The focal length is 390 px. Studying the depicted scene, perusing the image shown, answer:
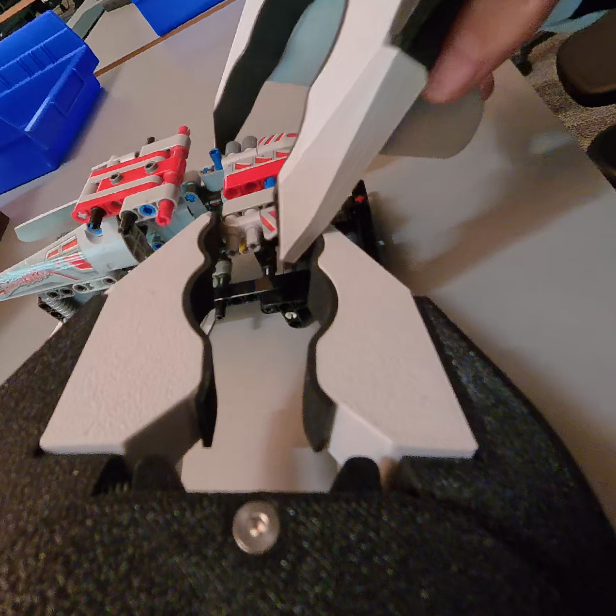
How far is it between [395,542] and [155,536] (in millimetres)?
30

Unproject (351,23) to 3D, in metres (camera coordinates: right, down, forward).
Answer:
(0.011, -0.072, 0.091)

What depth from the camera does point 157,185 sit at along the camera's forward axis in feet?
0.441

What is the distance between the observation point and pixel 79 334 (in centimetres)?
8.0

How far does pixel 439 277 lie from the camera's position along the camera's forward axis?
180 mm

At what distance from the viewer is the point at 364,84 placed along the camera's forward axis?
3.49 inches

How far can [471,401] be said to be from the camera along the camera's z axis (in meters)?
0.078

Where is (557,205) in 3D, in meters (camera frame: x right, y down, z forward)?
(0.105, -0.046, 0.178)

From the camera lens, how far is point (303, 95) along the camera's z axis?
29.0 cm

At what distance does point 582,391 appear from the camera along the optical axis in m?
0.145

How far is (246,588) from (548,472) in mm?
49

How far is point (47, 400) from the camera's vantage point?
6.7 centimetres

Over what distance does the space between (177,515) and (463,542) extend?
0.119 ft

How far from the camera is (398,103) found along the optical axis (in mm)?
94

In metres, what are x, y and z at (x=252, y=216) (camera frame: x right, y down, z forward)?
(-0.020, -0.033, 0.133)
